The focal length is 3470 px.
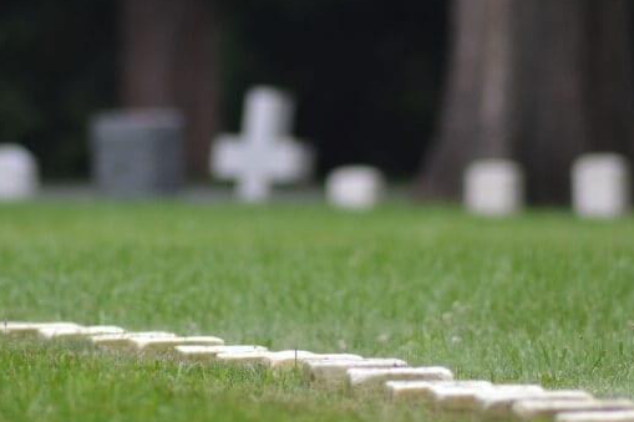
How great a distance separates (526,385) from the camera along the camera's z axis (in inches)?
515

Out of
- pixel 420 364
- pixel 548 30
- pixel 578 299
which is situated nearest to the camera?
pixel 420 364

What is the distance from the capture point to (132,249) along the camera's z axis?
2540cm

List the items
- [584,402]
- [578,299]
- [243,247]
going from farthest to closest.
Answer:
[243,247]
[578,299]
[584,402]

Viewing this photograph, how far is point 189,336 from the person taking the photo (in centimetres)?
1707

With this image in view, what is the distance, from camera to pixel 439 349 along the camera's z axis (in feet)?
53.7

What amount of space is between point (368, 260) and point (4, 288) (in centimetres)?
372

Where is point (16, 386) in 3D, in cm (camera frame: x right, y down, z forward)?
(-111, 65, 1281)

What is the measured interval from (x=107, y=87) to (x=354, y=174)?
26808 mm

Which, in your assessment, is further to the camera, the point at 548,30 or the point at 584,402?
the point at 548,30

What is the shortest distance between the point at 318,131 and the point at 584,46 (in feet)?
105

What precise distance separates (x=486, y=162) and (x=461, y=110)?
122 cm

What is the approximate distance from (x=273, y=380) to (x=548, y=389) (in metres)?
1.08

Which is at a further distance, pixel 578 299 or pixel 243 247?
pixel 243 247

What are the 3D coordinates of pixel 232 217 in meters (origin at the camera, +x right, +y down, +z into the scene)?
(-0.89, 0.07, 36.43)

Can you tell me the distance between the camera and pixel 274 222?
34.4 m

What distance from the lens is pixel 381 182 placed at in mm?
64722

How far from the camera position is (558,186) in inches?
1652

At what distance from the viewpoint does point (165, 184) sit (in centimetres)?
4825

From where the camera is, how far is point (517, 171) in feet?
135

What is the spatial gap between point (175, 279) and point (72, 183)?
4122 centimetres

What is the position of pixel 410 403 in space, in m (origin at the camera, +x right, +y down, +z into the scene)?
(0.33, 0.69, 12.41)

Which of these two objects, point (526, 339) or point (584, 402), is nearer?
point (584, 402)
